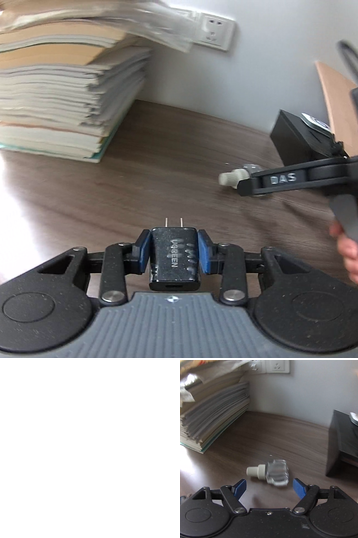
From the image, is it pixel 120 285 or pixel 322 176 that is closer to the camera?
pixel 120 285

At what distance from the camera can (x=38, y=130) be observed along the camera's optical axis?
232mm

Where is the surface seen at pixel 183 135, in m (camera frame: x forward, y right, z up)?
(0.370, 0.008, 0.080)

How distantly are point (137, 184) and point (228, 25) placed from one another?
1.280ft

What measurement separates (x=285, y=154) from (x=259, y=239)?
0.231 meters

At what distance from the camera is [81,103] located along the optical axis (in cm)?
19.9

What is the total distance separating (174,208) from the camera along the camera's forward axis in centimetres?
23.1

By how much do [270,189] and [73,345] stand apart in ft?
0.515

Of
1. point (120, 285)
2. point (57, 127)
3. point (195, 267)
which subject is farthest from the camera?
point (57, 127)

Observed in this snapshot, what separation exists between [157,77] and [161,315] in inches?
19.26

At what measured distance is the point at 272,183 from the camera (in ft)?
0.491

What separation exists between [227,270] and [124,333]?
0.049 meters

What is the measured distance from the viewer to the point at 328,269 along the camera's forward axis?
0.195 metres

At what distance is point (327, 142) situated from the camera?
1.107ft

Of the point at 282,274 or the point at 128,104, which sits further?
the point at 128,104

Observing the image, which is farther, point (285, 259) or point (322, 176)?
point (322, 176)

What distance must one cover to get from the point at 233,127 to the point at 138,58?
0.257 meters

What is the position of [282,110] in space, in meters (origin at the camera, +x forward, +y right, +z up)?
(0.413, 0.238, 0.159)

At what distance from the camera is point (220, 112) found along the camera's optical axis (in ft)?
1.575

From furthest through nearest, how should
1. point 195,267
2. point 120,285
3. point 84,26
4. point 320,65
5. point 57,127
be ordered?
1. point 320,65
2. point 57,127
3. point 84,26
4. point 195,267
5. point 120,285

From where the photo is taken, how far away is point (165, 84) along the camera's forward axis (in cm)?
45.6

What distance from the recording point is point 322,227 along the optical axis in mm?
254

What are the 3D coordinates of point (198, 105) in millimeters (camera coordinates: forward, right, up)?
(479, 47, 179)
